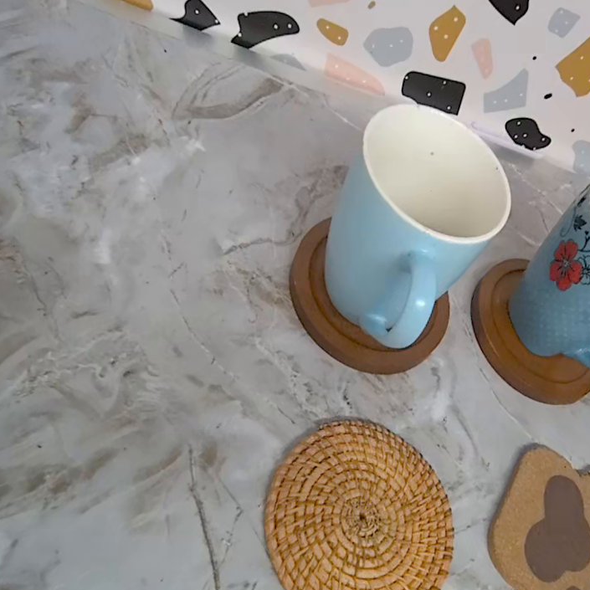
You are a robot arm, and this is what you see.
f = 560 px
the light blue cup at (426, 200) physical width:
7.3 centimeters
the light blue cup at (426, 200) end-to-end length:
11.8 centimeters
depth at the light blue cup at (426, 200):
32.4 centimeters
